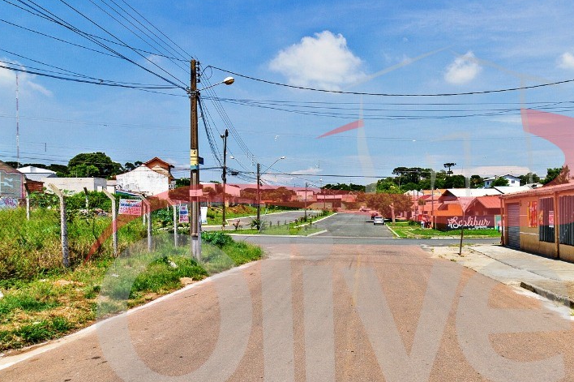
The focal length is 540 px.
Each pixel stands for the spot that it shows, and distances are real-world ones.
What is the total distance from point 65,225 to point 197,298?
4839 millimetres

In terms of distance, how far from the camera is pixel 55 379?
6.14 m

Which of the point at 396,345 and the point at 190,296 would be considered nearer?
the point at 396,345

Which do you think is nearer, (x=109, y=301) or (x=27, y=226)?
(x=109, y=301)

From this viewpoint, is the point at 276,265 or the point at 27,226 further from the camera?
the point at 276,265

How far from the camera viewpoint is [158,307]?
1092 cm

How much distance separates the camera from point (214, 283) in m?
15.1

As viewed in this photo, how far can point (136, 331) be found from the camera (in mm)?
8610

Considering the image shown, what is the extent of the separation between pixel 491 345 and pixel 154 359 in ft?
14.4

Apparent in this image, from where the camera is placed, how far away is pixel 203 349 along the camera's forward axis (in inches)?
283

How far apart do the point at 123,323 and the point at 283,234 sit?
3723cm

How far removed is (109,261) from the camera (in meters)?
16.6

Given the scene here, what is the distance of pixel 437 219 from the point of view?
61142 millimetres

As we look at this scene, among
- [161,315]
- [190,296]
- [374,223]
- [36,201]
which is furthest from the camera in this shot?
[374,223]

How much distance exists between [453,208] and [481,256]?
3753cm

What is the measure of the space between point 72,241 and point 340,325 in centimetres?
1027

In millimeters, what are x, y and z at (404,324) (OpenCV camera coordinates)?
(1880, 2148, 8346)

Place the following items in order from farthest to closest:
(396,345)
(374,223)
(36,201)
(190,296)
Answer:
(374,223) > (36,201) > (190,296) > (396,345)

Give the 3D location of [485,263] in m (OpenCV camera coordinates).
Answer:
(8.35, 3.05, 21.65)

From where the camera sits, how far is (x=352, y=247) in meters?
31.2

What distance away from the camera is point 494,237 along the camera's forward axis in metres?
44.0

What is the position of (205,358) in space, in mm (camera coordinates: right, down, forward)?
(-964, 2055, 6668)

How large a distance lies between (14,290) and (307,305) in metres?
5.75
